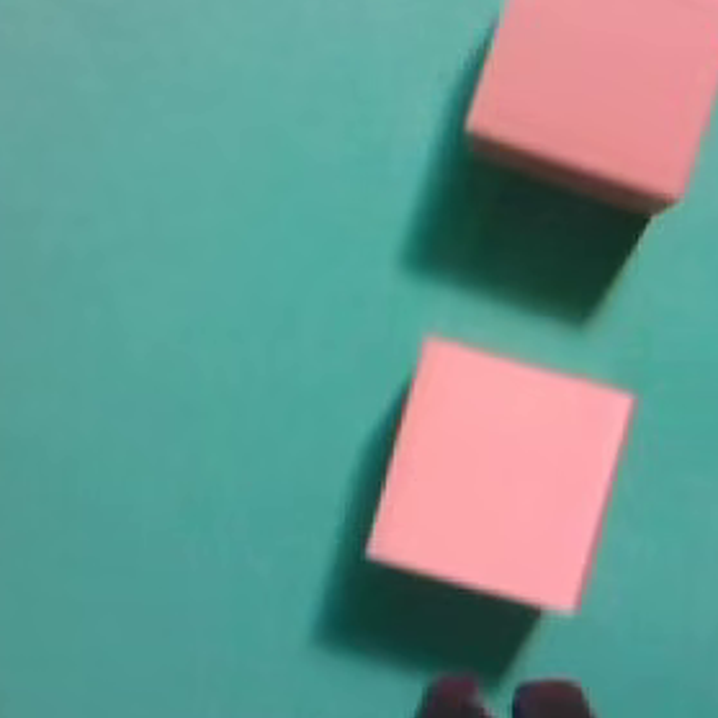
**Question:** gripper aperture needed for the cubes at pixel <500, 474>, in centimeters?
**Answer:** 2.9 cm

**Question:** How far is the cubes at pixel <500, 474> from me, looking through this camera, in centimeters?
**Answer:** 16.8 cm

